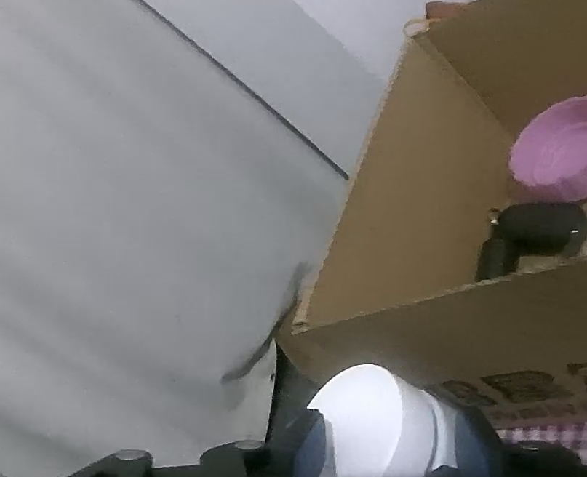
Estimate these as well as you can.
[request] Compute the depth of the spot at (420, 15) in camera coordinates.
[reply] 118.9 centimeters
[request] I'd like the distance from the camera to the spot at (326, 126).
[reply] 121.9 centimeters
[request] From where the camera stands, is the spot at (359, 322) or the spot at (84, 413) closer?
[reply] the spot at (359, 322)
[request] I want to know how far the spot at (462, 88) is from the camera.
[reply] 33.4 centimeters
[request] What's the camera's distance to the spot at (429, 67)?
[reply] 31.7 centimeters
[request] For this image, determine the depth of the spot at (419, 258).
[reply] 26.5 centimeters
